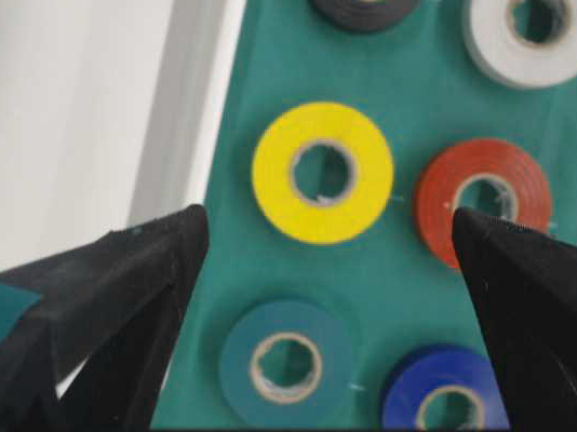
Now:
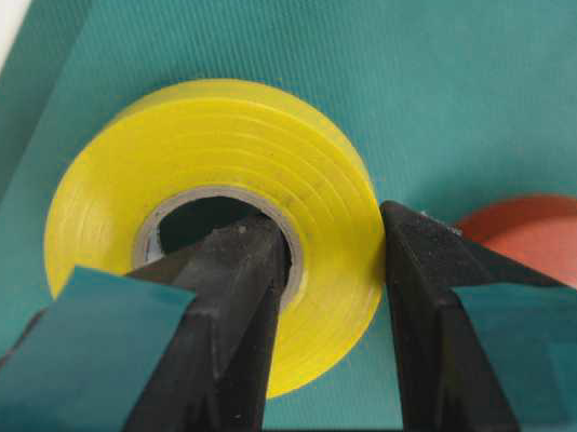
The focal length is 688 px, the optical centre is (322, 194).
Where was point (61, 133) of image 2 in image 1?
[235, 175]
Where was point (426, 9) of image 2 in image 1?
[372, 78]
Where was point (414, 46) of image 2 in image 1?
[373, 95]
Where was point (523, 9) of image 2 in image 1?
[414, 66]
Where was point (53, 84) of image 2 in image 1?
[228, 155]
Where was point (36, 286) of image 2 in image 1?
[239, 251]
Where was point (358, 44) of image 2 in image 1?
[348, 101]
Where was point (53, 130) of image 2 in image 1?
[232, 175]
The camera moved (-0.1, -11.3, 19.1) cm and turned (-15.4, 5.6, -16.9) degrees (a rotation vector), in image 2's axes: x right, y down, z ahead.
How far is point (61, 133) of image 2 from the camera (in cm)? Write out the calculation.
Same point in image 1: (235, 175)
Lens distortion: small
With the camera's turn undone = (235, 175) rotated by (15.4, -5.6, 16.9) degrees = (198, -53)
Disparity in y = -53 - 133 = -186 px
Pixels from centre = -53 - 194 = -247 px
Depth = (focal length · move down - pixels from centre · move ahead) / disparity = (688 · (-11.3) - (-247) · 19.1) / (-186) = (-7774.4 - (-4717.7)) / (-186) = -3056.7 / (-186) = 16.4 cm
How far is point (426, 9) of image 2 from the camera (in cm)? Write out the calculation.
Same point in image 1: (372, 78)
Lens distortion: small
With the camera's turn undone = (372, 78) rotated by (15.4, -5.6, 16.9) degrees = (369, -111)
Disparity in y = -111 - 9 = -120 px
Pixels from centre = -111 - 194 = -305 px
Depth = (focal length · move down - pixels from centre · move ahead) / disparity = (688 · (-11.3) - (-305) · 19.1) / (-120) = (-7774.4 - (-5825.5)) / (-120) = -1948.9 / (-120) = 16.2 cm
